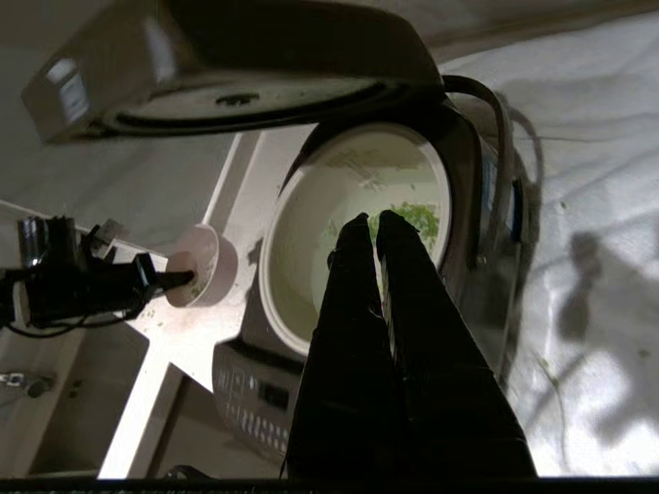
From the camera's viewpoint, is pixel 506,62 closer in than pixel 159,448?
Yes
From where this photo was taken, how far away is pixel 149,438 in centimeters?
Approximately 86.9 centimetres
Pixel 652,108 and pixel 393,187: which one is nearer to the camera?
Pixel 652,108
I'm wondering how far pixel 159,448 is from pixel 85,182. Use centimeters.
Approximately 53.7 centimetres
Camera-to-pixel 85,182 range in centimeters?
Approximately 73.5 centimetres
